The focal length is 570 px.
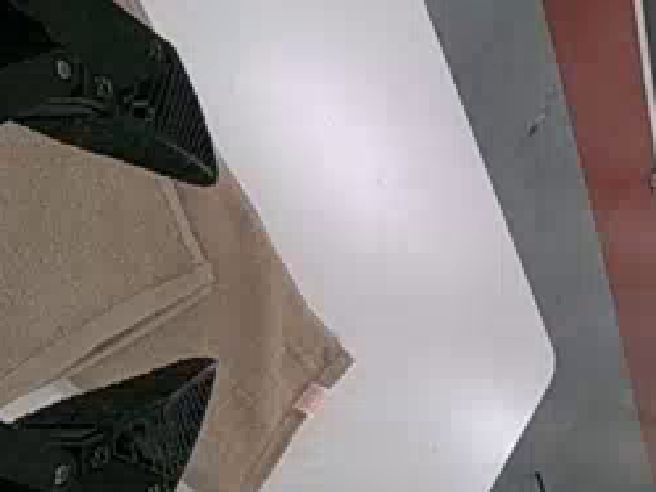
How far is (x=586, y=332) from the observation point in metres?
2.843

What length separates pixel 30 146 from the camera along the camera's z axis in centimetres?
34.7

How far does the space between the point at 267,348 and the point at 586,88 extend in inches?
97.97

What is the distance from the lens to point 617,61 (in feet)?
8.728

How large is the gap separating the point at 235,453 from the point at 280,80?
0.293 metres

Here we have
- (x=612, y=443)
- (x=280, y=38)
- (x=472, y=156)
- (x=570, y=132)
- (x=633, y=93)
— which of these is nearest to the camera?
(x=280, y=38)

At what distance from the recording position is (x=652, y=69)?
294.9 cm

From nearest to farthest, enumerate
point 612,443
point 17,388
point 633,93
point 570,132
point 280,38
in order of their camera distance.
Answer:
point 17,388
point 280,38
point 570,132
point 633,93
point 612,443

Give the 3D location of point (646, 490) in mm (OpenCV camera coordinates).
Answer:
(2483, 1921, 4041)

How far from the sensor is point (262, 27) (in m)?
0.439

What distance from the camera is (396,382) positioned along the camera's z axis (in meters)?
0.592

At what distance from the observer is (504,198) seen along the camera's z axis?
215.3cm

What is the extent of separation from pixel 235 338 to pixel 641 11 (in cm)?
313.9

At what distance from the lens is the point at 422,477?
645 millimetres

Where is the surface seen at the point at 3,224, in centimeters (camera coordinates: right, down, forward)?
(-17.5, -1.1, 34.4)

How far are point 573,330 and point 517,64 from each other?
54.43 inches

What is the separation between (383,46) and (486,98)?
62.87 inches

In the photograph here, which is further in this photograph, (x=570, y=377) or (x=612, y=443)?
(x=612, y=443)

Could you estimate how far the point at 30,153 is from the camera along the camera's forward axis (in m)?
0.348

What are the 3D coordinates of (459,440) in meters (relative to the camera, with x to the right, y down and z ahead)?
(0.165, 0.244, 0.688)

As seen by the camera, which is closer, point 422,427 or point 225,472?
point 225,472

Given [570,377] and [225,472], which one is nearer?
[225,472]

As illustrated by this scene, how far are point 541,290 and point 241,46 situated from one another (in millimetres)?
2284
